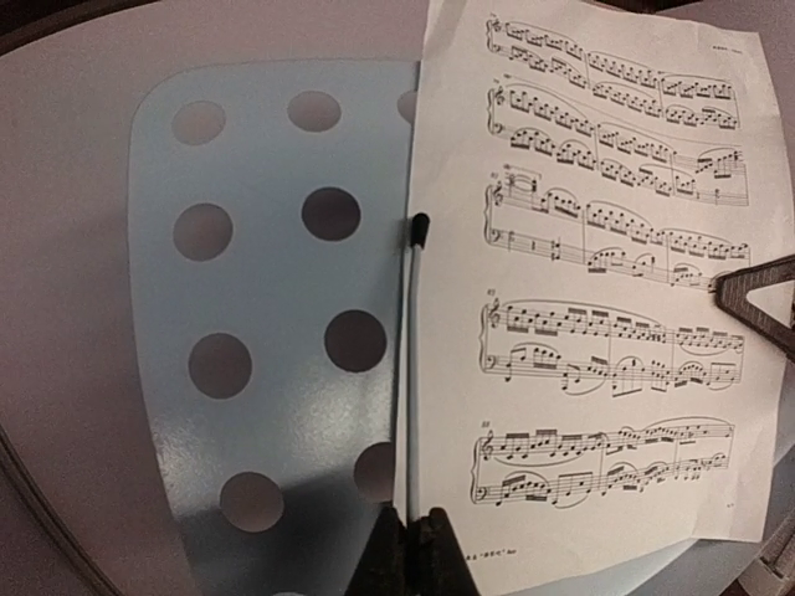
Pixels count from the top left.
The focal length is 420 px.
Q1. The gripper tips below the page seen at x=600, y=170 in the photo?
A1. Yes.

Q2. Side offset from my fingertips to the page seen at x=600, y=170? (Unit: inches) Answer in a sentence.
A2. The left-right offset of the page seen at x=600, y=170 with respect to the end effector is 3.4 in to the right.

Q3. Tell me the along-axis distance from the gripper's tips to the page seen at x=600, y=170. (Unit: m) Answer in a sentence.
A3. In the gripper's forward direction, the gap from the tips to the page seen at x=600, y=170 measures 0.119 m.

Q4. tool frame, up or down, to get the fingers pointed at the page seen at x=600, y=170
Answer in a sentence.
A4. To aim directly at the page seen at x=600, y=170, the end effector must shift, in its own frame, up.

